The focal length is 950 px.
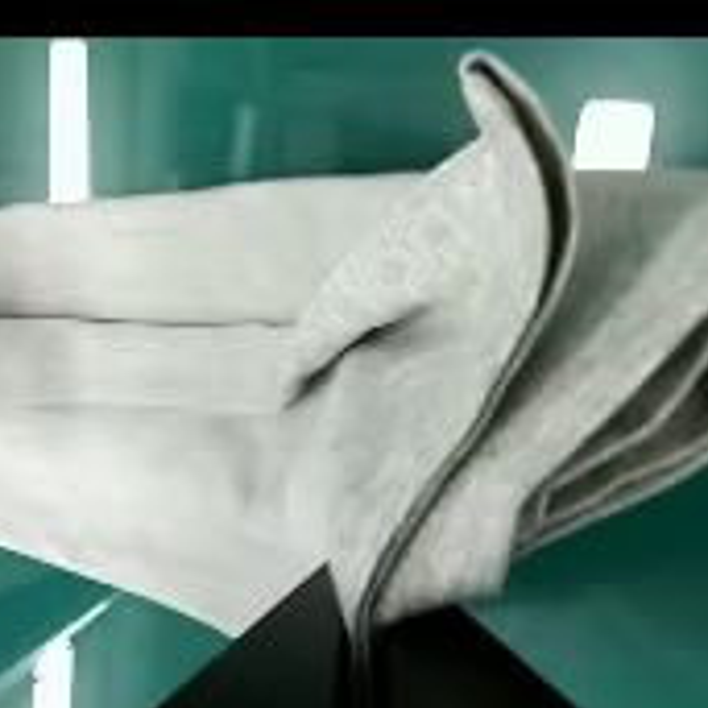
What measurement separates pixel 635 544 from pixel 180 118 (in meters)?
0.172

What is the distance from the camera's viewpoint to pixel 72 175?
28.8 centimetres

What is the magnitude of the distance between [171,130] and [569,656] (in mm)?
186

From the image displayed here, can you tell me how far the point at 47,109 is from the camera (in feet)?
0.948

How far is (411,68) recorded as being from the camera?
263 millimetres

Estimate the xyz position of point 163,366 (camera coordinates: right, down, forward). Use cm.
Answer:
(-5.0, 0.3, 25.0)

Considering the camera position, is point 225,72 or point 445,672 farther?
point 225,72

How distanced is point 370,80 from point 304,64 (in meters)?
0.020

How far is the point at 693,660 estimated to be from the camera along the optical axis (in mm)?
251

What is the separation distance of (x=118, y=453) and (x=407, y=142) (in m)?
0.114

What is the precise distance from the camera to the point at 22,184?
0.963 ft

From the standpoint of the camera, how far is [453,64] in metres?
0.260

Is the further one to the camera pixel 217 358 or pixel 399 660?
pixel 217 358

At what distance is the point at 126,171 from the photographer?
28.4 centimetres

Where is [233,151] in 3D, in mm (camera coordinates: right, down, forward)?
(-34, -57, 274)

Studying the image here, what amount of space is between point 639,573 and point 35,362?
0.176 meters

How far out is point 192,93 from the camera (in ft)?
0.902

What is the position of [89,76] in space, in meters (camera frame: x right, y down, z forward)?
(-0.079, -0.082, 0.288)

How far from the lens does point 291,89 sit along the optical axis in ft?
0.883

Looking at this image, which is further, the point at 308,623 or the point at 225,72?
the point at 225,72

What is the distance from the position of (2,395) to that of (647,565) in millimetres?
185
